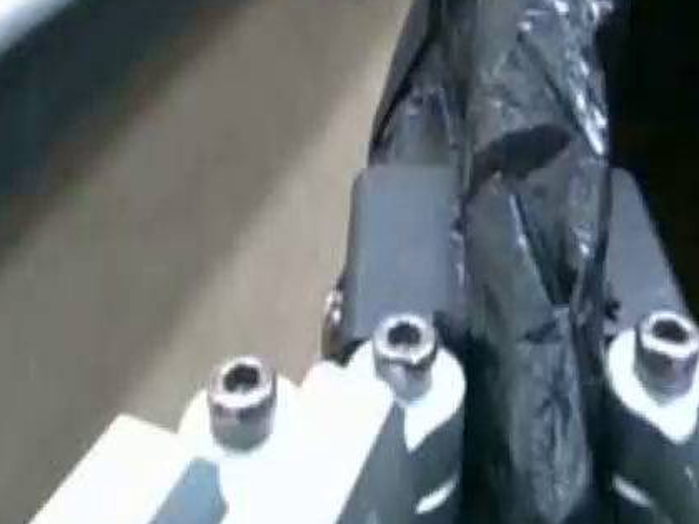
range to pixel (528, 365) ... 88 millimetres.
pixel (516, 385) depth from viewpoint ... 88 millimetres.
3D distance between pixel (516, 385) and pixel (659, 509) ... 18 millimetres.
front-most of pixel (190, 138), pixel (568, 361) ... Pixel (568, 361).
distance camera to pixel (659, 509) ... 88 millimetres.
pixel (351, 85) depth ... 952 millimetres.
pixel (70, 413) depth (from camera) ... 678 millimetres.
